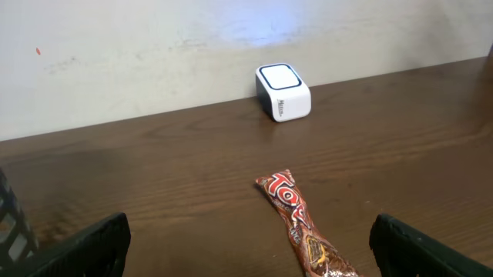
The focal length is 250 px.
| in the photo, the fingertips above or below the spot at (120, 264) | above |
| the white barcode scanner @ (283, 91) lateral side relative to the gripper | right |
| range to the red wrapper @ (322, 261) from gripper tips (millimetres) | 176 |
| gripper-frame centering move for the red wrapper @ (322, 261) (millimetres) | right: 70, then down: 134 |
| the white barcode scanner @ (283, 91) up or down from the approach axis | down |
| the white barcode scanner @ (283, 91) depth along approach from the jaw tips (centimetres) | 41.7 |
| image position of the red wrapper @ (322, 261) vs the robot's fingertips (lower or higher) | lower |
